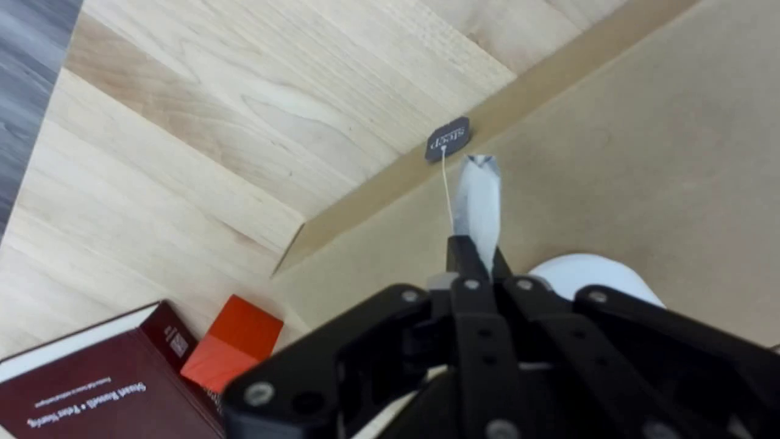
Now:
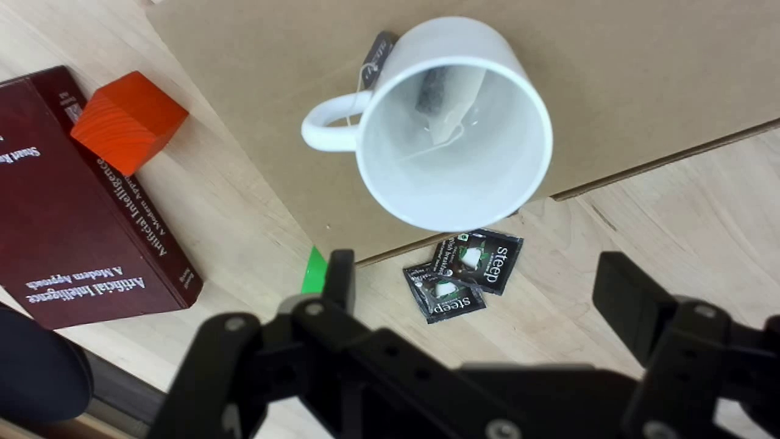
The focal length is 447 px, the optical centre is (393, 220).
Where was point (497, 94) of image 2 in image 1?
hidden
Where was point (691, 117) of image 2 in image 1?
out of view
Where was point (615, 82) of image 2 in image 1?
[741, 277]
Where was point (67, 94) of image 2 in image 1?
[170, 328]
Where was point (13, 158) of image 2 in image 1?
[120, 395]
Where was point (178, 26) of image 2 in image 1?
[300, 289]
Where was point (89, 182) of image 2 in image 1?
[193, 407]
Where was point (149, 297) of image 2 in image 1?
out of view
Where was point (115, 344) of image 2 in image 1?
out of view
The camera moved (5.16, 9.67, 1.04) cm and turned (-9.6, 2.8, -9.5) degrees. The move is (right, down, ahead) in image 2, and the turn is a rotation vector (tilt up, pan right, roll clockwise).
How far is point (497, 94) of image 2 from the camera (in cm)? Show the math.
Same point in image 1: hidden, so can't triangulate
Estimated depth ~ 21.9 cm
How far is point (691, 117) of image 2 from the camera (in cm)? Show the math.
Same point in image 1: out of view, so can't triangulate
Estimated depth ~ 25.6 cm
